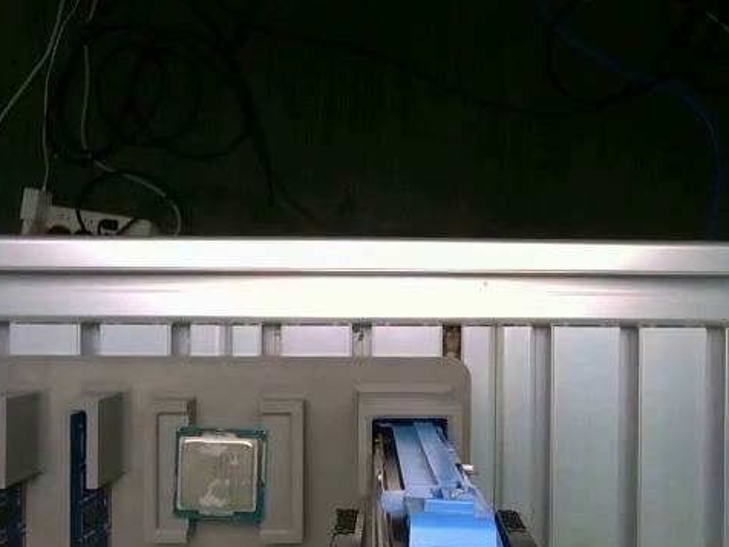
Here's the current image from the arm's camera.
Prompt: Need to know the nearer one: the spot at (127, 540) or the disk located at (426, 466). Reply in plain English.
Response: Of the spot at (127, 540) and the disk located at (426, 466), the shallower in depth is the disk located at (426, 466).

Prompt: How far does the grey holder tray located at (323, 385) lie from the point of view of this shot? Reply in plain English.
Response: Seen from the camera, the grey holder tray located at (323, 385) lies at a depth of 25.9 cm.

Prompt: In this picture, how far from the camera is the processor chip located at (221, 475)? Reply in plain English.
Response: The depth of the processor chip located at (221, 475) is 24.6 cm.

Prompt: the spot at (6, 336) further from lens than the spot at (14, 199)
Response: No.

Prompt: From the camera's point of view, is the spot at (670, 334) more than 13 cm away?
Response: Yes.

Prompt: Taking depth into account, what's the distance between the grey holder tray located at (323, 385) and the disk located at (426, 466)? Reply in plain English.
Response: The distance from the grey holder tray located at (323, 385) to the disk located at (426, 466) is 10.1 cm.

